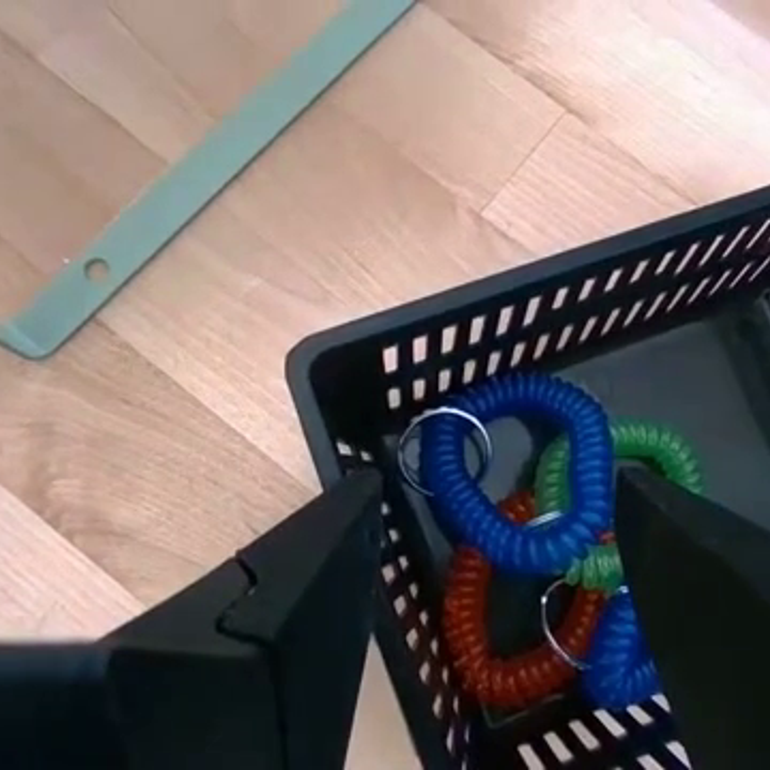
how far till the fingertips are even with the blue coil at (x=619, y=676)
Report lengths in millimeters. 29 millimeters.
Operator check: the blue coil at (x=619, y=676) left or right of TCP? Right.
